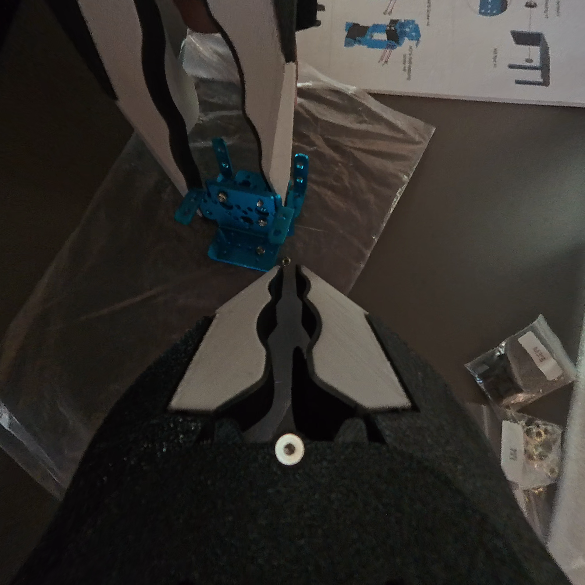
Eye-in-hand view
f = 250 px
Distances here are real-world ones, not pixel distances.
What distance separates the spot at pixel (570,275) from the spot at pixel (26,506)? Around 36.7 cm.
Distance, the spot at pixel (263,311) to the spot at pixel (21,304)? The distance is about 17.1 cm.
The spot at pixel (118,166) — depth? Depth: 16.4 cm.
